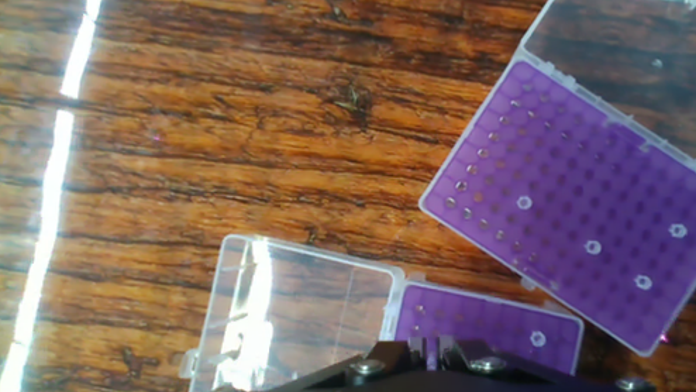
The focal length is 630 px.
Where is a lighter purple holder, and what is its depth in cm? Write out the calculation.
Pixel: (558, 191)
Endpoints: (533, 280), (632, 130)
Span in pixels = √((632 - 533)² + (280 - 130)²) = 180 px
Physical span ≈ 8.0 cm
Distance = focal length · physical span / span in pixels = 630 · 8.0 / 180 = 28.0 cm
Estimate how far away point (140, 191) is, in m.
0.32
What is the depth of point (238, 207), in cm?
32.3
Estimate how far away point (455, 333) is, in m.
0.28
